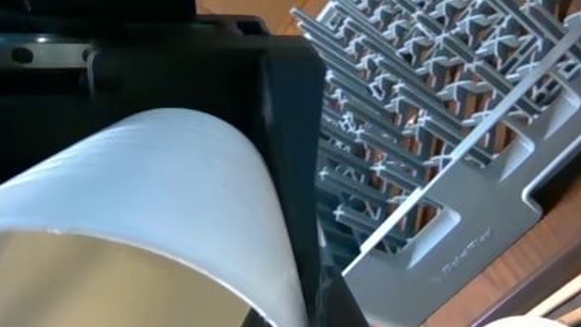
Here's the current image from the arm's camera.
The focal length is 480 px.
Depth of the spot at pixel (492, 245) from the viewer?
about 356 millimeters

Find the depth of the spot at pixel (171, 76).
about 140 millimeters

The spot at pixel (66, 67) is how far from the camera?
about 137 millimeters

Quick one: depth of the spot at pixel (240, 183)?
about 103 millimeters

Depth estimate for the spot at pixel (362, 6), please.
about 643 millimeters

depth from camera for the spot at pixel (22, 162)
about 145 millimeters

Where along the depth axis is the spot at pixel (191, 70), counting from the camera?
about 140 millimeters

